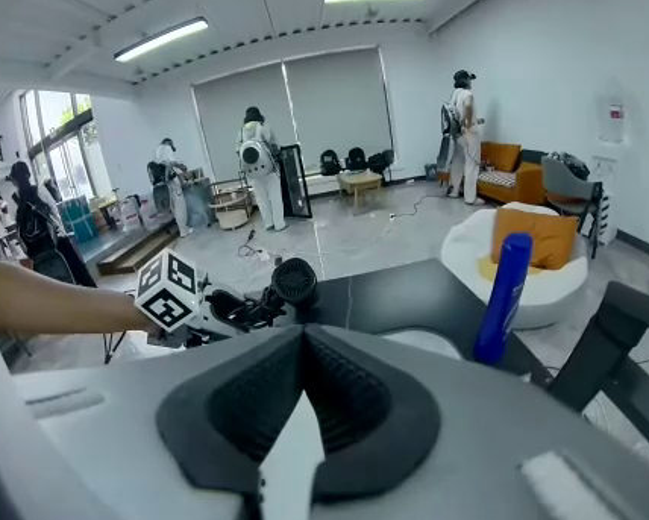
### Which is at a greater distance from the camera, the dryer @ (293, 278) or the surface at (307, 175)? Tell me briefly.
The surface at (307, 175) is the more distant one.

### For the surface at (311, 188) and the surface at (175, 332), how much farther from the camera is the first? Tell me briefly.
It's 12.4 feet deeper.

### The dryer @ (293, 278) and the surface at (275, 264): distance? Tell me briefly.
Roughly 6.5 feet in a straight line.

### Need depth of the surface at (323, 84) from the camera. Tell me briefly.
I'd say 10.8 feet.

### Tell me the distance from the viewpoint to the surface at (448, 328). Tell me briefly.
About 1.2 feet from the camera.

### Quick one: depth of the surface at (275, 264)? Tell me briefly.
It's roughly 7.5 feet from the lens.

